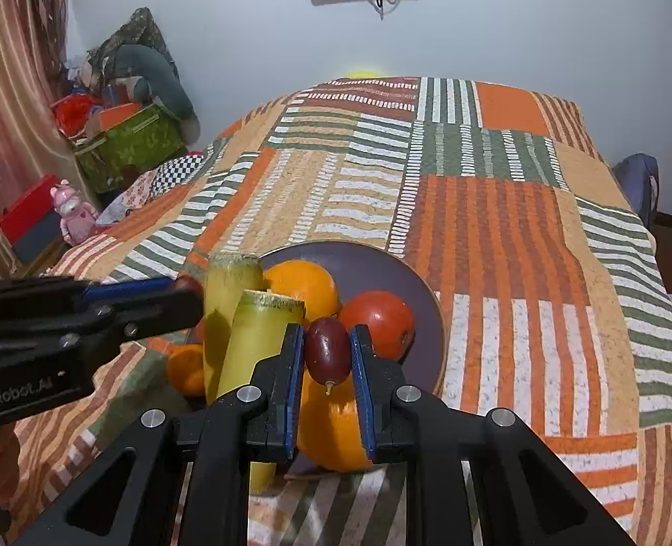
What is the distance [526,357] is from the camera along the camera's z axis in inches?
7.00

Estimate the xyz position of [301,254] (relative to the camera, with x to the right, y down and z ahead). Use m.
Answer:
(-0.030, -0.016, 0.270)

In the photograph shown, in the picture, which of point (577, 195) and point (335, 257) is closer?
point (335, 257)

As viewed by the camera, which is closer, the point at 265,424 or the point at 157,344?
the point at 265,424

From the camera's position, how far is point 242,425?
2.70 inches

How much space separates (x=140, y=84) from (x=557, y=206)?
1.587m

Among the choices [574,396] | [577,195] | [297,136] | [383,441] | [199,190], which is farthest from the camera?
[199,190]

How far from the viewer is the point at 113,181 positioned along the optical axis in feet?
3.793

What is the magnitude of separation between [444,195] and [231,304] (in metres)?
0.259

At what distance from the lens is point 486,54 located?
837 mm

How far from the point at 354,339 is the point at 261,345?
2.25 inches

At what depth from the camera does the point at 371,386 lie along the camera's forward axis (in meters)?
0.084

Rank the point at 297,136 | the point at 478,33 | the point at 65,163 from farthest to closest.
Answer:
1. the point at 65,163
2. the point at 478,33
3. the point at 297,136

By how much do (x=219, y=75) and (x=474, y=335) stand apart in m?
1.476

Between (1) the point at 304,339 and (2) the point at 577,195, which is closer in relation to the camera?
(1) the point at 304,339

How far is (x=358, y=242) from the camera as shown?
0.292 metres

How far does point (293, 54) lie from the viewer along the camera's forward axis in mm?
1030

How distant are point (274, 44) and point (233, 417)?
1.362m

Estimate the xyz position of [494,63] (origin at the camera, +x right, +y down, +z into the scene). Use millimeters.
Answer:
(601, -766, 851)

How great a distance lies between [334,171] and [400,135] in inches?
4.62

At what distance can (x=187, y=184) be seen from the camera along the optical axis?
480 millimetres

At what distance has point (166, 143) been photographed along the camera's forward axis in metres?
1.287

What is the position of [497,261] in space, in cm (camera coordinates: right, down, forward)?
(14.2, -0.9, 24.7)
